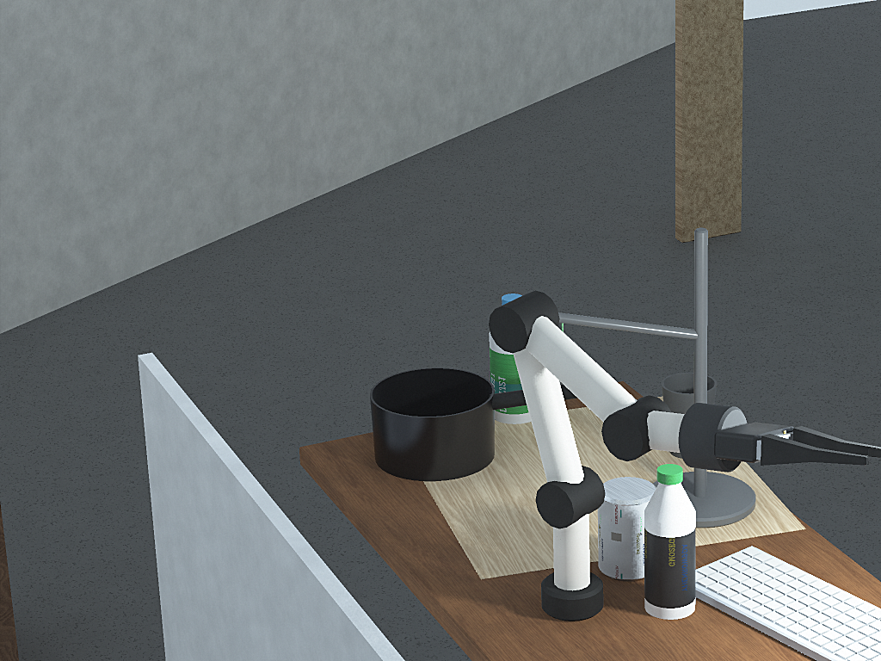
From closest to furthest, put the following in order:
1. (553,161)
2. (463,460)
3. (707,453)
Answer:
1. (707,453)
2. (463,460)
3. (553,161)

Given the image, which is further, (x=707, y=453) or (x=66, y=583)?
(x=66, y=583)

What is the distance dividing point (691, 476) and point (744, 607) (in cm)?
36.3

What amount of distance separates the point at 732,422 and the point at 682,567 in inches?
11.13

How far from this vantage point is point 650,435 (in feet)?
8.607

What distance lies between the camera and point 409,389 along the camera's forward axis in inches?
130.48

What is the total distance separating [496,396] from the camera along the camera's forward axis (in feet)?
10.550

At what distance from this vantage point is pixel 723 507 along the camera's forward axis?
3059 mm

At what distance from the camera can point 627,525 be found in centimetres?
287.9

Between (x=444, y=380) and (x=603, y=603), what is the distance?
21.85 inches

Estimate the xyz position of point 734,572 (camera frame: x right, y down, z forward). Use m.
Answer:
(0.357, 0.294, 2.888)

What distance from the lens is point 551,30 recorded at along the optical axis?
292.26 inches

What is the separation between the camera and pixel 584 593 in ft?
9.240

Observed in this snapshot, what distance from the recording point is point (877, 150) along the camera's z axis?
22.521ft

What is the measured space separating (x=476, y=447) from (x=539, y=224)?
3219 millimetres

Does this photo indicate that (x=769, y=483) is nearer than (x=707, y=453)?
No

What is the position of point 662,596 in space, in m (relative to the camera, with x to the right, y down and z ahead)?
(0.263, 0.314, 2.812)
